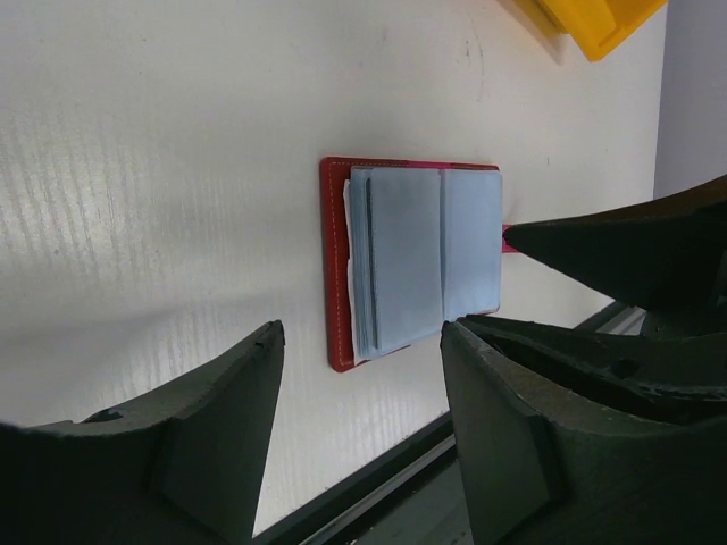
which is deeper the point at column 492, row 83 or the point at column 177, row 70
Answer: point at column 492, row 83
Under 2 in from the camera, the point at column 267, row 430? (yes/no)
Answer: No
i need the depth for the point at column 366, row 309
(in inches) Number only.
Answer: 8.7
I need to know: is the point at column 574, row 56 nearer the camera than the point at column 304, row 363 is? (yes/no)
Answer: No
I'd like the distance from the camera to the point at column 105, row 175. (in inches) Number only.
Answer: 5.5
